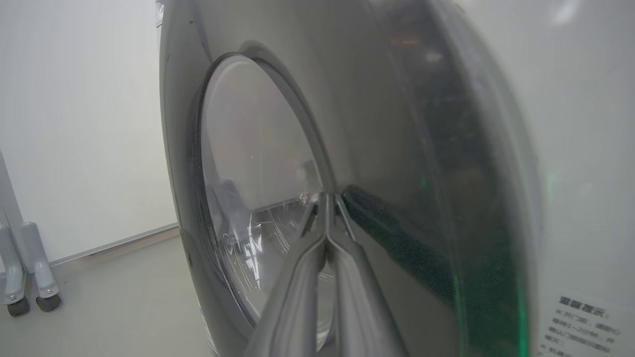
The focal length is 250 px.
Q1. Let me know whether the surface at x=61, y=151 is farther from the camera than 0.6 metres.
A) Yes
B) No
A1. A)

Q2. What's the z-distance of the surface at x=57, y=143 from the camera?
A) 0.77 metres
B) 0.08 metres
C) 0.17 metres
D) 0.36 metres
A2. A)

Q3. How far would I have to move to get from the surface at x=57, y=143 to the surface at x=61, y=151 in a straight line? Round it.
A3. 0.03 metres.

